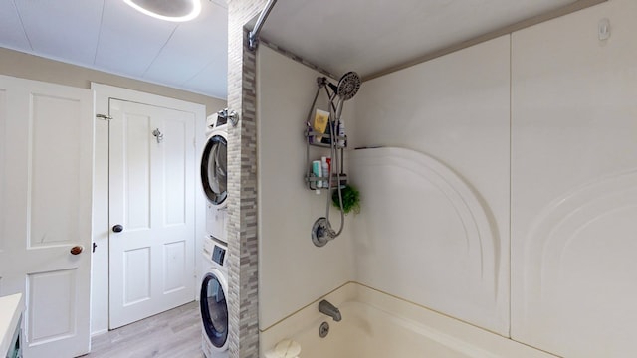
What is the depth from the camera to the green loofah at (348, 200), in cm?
160.9
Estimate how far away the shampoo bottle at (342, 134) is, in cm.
151.2
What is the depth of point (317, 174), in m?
1.36
